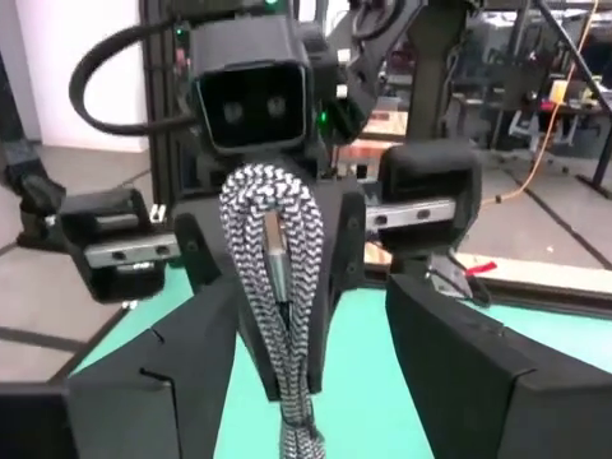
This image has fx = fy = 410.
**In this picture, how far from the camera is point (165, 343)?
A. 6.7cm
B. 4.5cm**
A

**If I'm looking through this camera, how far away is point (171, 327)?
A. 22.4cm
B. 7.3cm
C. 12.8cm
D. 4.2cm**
B

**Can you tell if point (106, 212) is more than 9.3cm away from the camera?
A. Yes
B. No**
A

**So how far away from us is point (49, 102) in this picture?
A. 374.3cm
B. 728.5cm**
A

